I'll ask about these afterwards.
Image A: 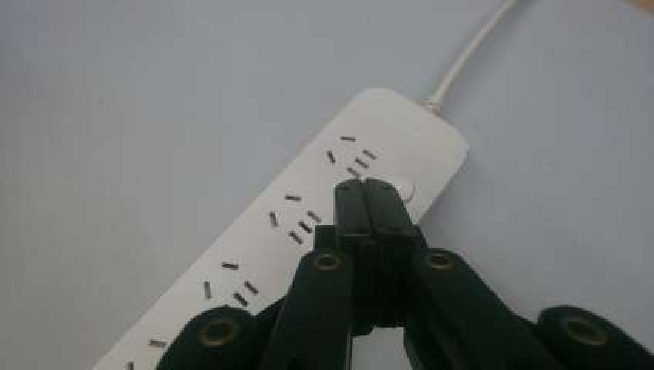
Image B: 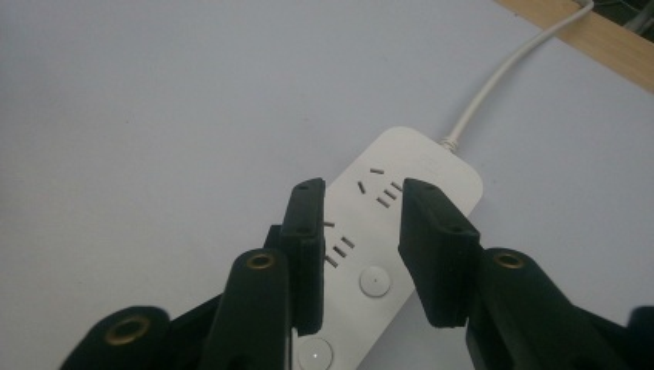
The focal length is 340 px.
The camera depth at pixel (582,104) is 0.255 m.
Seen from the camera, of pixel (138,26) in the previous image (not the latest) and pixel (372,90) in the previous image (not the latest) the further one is pixel (138,26) in the previous image (not the latest).
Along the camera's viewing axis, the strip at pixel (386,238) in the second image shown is 0.168 m out.
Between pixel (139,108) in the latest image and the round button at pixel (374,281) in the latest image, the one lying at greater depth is pixel (139,108) in the latest image.
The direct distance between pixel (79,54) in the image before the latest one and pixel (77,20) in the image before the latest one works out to 0.039 m.
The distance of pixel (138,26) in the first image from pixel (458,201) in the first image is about 0.269 m.
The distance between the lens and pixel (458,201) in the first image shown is 0.189 m.
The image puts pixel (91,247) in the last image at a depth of 0.194 m.
